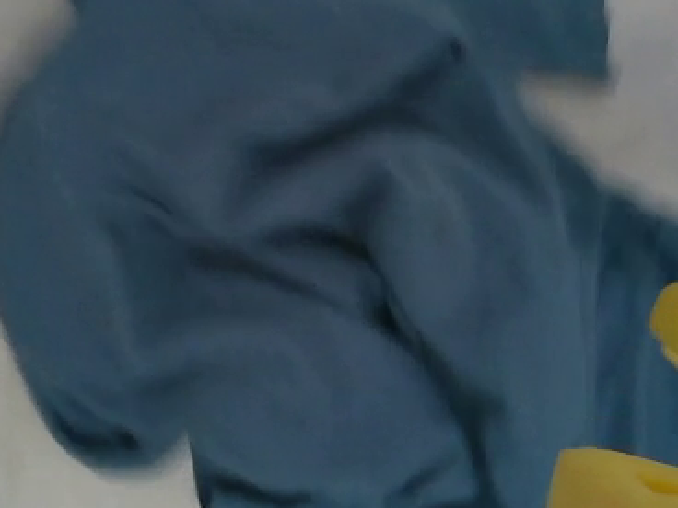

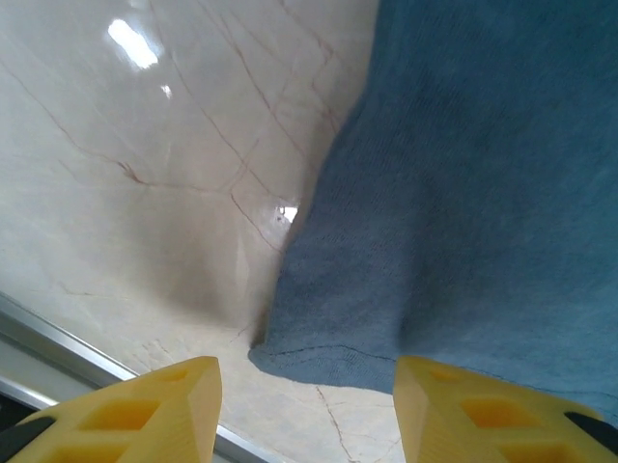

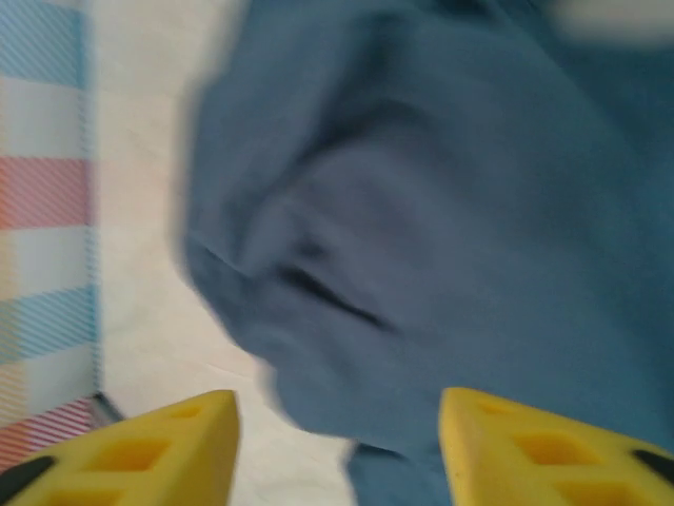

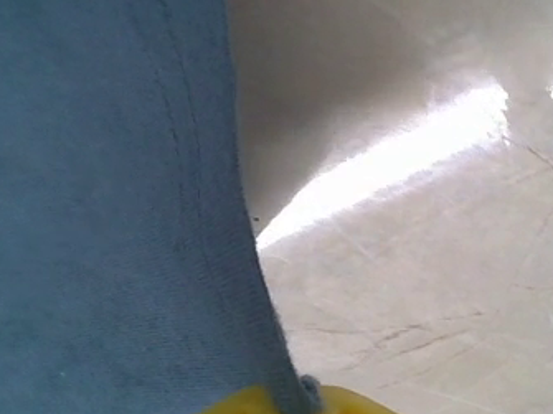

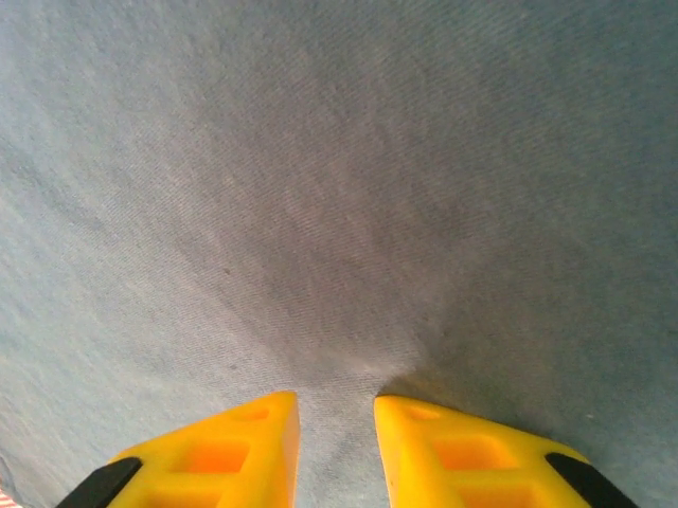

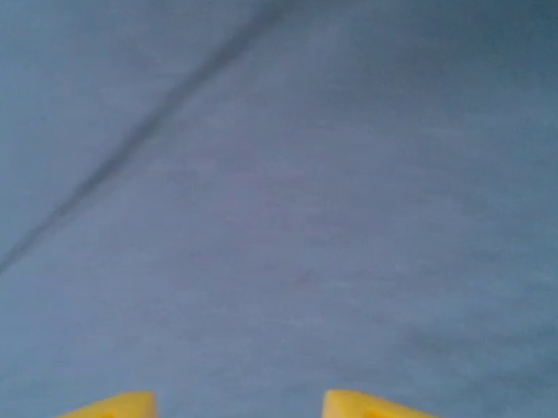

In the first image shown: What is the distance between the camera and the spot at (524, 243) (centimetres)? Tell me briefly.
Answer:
Depth: 31.0 cm.
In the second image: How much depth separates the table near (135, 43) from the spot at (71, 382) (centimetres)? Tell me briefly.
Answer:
It's 7.0 cm farther away.
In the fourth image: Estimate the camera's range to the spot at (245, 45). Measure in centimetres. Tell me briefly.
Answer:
Estimated at 11.7 cm.
